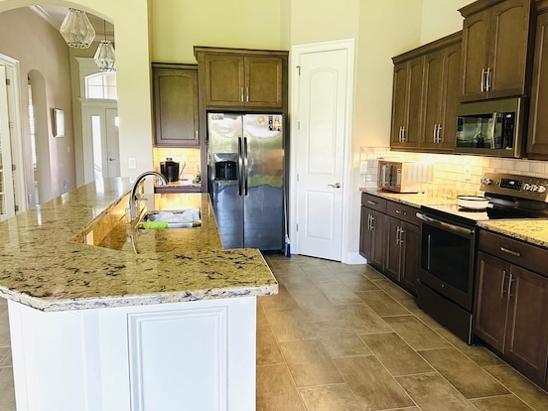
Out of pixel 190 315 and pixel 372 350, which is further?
pixel 372 350

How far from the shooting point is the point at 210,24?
5546 millimetres

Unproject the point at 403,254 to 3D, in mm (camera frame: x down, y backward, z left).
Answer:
(454, -3972, -1197)

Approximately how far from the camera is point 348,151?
4.81 m

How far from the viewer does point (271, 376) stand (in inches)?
104

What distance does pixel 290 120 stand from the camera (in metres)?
5.28

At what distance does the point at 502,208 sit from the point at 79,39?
4681 mm

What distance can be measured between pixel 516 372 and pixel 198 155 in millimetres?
4310

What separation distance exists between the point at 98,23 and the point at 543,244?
7.58m

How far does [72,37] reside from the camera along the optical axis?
16.1ft

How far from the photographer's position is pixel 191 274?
4.13 ft

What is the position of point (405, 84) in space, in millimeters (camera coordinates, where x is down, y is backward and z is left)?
(-1259, -4470, -1373)

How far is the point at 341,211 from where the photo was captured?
4.99 metres

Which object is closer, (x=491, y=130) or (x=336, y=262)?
(x=491, y=130)

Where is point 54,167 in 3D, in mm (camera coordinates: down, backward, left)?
(-661, -7553, 3796)

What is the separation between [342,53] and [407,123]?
3.60 feet

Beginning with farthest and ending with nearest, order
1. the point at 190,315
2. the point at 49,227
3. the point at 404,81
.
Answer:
1. the point at 404,81
2. the point at 49,227
3. the point at 190,315

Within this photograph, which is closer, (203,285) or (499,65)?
(203,285)

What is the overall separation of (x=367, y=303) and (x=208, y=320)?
2.79 m

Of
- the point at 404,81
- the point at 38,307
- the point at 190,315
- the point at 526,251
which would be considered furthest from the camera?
the point at 404,81

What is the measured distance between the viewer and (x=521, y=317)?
2499mm

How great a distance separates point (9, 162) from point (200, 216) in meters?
4.51

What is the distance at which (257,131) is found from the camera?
5.12 m
